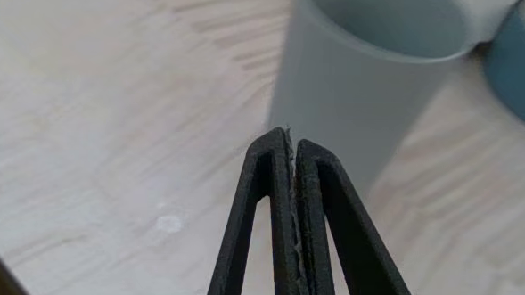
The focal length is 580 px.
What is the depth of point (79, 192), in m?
0.298
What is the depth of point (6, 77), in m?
0.345
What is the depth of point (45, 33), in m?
0.380
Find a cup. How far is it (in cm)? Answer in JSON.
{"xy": [381, 30], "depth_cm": 28.9}
